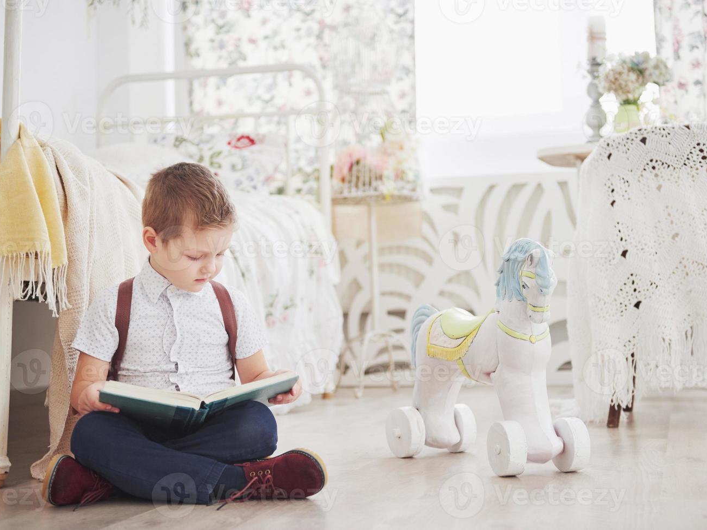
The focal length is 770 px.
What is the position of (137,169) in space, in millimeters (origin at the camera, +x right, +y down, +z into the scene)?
(-599, -264, 2124)

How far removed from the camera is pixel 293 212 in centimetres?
245

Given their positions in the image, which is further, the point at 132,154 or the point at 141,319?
the point at 132,154

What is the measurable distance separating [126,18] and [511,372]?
103 inches

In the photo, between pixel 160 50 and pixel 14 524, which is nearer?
pixel 14 524

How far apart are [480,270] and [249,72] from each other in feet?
3.70

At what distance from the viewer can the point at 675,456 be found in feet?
4.50

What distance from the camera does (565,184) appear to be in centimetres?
286

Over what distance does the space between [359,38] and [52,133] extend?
3.98 feet

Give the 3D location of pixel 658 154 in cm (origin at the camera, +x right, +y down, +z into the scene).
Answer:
(70, -25, 176)

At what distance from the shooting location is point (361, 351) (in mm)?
2721

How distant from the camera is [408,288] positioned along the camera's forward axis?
9.77 feet

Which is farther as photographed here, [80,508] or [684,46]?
[684,46]

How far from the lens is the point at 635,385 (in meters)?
1.76

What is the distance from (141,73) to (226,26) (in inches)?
19.2

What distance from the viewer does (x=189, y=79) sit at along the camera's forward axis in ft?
10.6

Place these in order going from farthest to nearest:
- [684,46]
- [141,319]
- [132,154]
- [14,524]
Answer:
[684,46], [132,154], [141,319], [14,524]

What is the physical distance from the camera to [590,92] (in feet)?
7.95

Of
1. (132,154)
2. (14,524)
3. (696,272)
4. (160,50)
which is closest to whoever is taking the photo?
(14,524)

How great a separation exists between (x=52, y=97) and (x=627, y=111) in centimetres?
206

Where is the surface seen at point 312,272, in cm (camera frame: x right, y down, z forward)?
(-13, 2, 248)

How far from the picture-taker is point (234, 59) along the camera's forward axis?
323 cm

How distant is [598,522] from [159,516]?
22.1 inches
